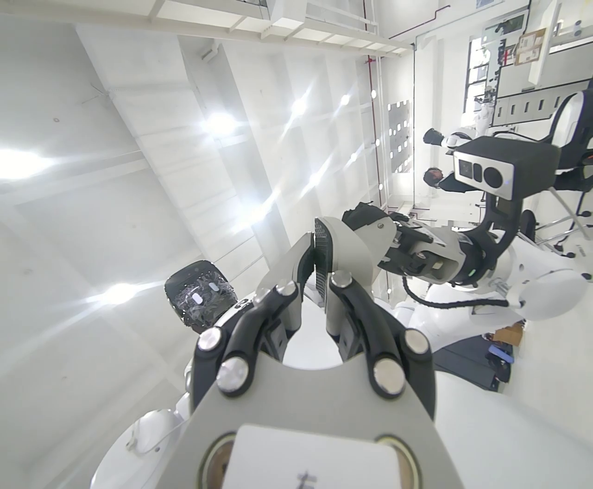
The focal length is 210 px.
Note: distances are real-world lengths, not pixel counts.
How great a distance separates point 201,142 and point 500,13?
23.237 feet

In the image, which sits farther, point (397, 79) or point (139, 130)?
point (397, 79)

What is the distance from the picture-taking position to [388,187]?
7.660 metres

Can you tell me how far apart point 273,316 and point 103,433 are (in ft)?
18.439

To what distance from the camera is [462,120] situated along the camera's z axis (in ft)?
18.779

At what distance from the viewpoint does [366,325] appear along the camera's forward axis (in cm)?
6.8

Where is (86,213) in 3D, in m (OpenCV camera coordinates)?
(-3.227, -0.213, 2.924)

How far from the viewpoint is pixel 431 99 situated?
19.605 ft

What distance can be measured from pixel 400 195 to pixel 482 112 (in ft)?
18.204

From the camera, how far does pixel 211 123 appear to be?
12.294 ft

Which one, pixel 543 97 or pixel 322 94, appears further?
pixel 322 94

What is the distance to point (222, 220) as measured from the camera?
13.239ft

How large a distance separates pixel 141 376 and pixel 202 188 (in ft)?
11.093

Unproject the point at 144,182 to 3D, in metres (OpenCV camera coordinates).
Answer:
(-2.711, -0.734, 3.281)

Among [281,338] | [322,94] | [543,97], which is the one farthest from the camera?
[322,94]

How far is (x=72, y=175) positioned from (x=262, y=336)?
14.209 ft

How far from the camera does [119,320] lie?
3.212m

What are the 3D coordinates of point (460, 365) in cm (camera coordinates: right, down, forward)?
(293.9, 275.1, 416.0)

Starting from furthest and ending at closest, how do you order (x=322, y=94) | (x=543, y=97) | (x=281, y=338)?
(x=322, y=94), (x=543, y=97), (x=281, y=338)

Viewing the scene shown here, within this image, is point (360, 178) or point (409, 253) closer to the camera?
point (409, 253)

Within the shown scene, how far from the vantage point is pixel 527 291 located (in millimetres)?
218

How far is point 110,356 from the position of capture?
3.202 meters

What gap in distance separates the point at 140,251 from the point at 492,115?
5716 millimetres
